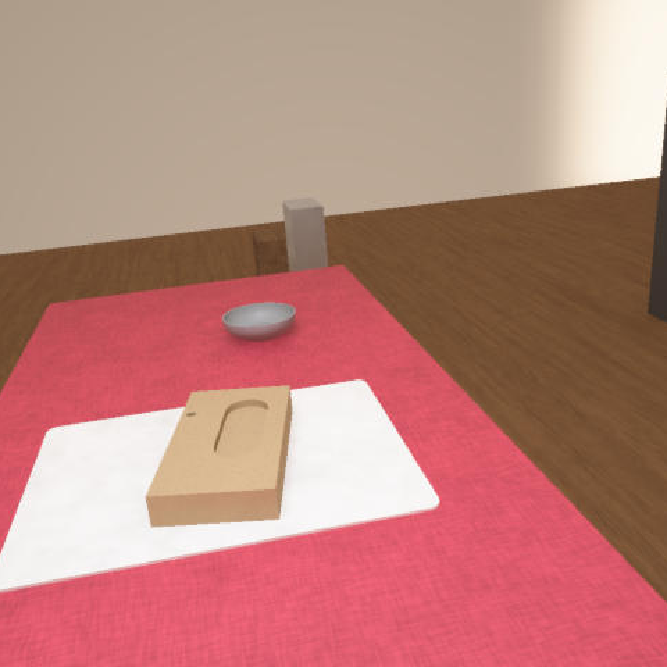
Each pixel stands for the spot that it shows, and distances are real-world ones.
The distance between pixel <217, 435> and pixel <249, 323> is 384 millimeters.
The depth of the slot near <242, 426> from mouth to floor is 8 millimeters.
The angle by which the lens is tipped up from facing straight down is 69 degrees.
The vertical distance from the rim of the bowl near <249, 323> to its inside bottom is 26 millimeters.
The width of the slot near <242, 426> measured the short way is 43 millimeters.
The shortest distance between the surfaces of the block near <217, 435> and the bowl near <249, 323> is 198 millimeters.
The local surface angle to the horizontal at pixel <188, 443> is 0 degrees.
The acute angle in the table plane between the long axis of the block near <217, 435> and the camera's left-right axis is 90 degrees.
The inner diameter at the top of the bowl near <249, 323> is 100 millimeters.
